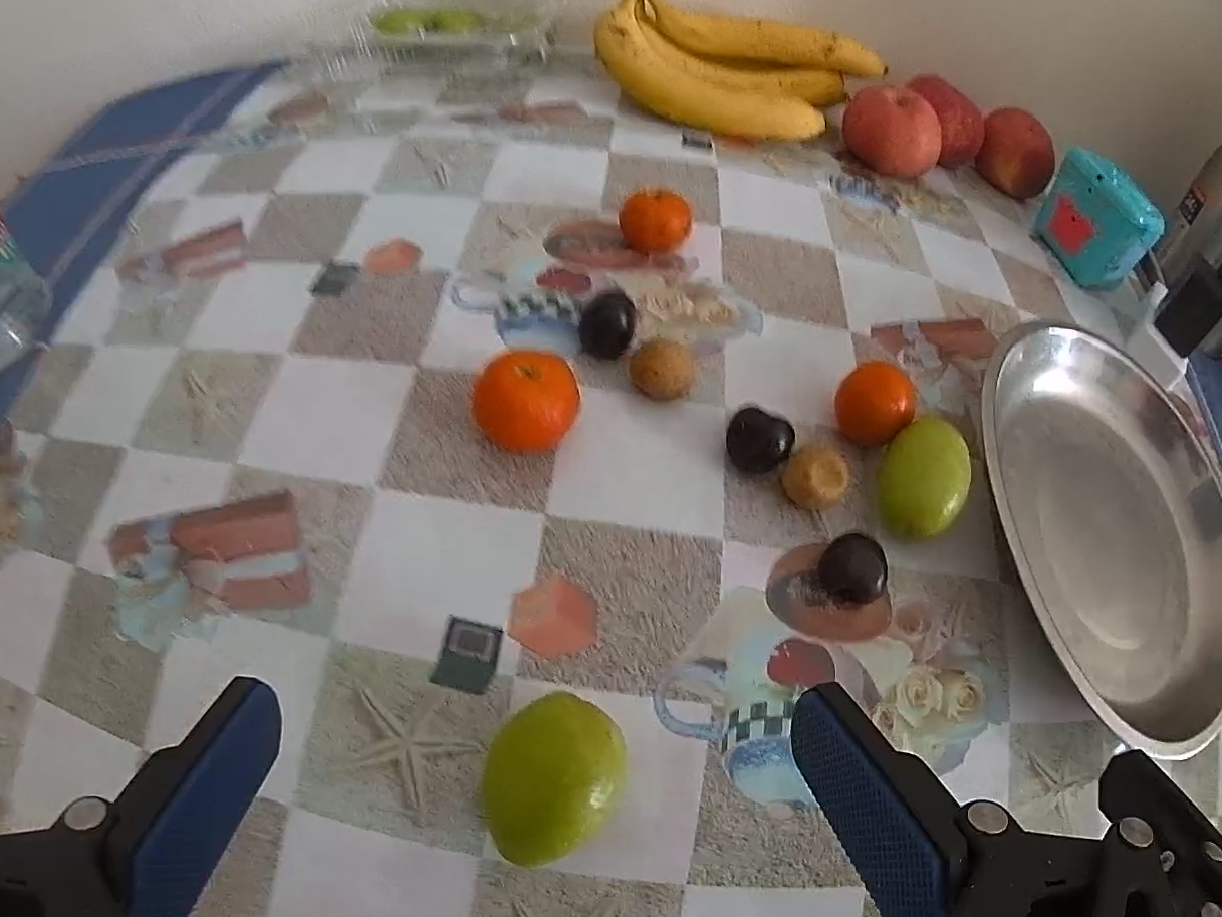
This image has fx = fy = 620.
In image terms, the vertical direction the orange at pixel <528, 395> must move to reach the green fruit at pixel <556, 766> is down.
Pushing the small brown fruit at pixel <662, 368> to the green fruit at pixel <556, 766> moves it, in depth from the camera, closer
Considering only the image's vertical axis, the way the small brown fruit at pixel <662, 368> lies from the green fruit at pixel <556, 766> is up.
